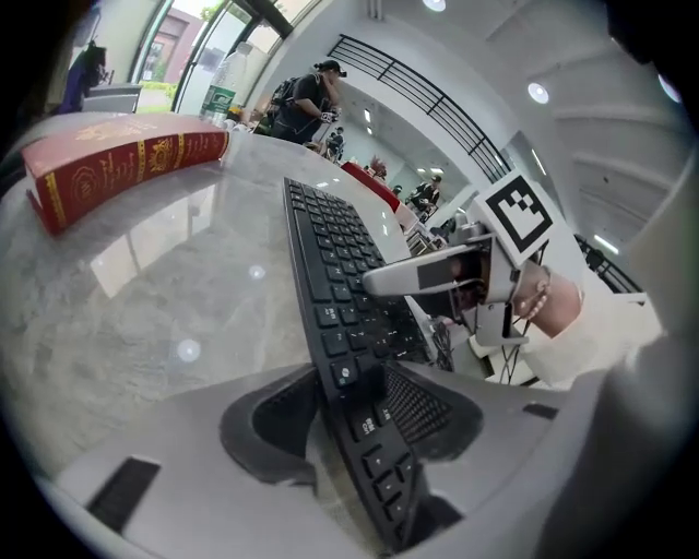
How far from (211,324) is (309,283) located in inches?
2.70

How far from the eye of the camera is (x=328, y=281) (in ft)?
0.394

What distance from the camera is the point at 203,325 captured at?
0.254ft

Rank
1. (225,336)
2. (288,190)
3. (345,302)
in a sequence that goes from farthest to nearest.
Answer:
(288,190) > (345,302) > (225,336)

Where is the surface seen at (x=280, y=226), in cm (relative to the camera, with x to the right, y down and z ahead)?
(-8.2, -6.7, 17.7)

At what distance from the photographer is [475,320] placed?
0.144 metres

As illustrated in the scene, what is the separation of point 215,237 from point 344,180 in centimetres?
64.6

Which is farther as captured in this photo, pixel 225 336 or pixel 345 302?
pixel 345 302

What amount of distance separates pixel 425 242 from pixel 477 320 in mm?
3633

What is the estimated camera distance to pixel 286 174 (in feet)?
1.012

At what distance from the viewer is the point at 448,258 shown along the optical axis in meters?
0.128

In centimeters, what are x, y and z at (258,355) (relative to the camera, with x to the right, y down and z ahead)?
(-5.6, 4.3, 8.8)

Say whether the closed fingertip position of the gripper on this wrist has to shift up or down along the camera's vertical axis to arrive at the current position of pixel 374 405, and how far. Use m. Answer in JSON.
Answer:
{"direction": "down", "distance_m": 0.023}

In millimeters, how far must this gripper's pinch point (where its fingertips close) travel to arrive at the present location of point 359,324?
25

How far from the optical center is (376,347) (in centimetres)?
11.1

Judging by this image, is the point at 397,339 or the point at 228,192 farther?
the point at 228,192

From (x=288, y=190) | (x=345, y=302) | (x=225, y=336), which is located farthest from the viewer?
(x=288, y=190)

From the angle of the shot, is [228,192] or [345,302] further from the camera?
[228,192]

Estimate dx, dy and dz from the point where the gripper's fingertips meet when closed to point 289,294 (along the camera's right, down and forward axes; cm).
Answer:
(-5.7, -4.6, 1.7)

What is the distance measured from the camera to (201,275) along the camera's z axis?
0.093m

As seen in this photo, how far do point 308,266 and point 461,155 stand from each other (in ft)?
18.586

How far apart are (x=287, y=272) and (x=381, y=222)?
0.415m

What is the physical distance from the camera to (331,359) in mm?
95

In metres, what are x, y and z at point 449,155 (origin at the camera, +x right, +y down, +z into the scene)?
(2.639, -3.482, 3.423)

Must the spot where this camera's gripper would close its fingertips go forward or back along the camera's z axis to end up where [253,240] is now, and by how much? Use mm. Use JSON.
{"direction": "forward", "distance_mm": 33}

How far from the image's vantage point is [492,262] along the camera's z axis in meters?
0.113

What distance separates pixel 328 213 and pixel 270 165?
275 mm
